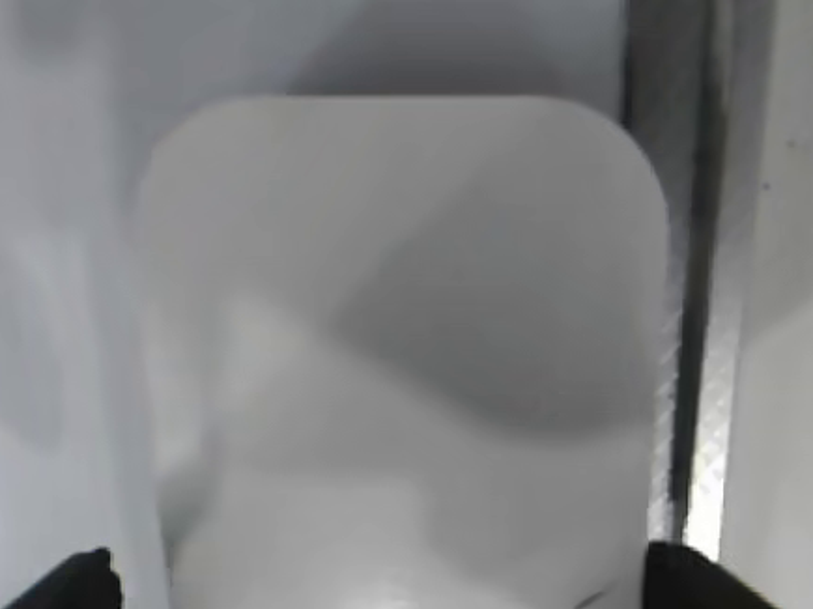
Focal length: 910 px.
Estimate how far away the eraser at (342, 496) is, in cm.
11.7
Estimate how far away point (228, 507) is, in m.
0.120
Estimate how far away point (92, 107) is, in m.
0.134
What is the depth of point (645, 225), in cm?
10.7
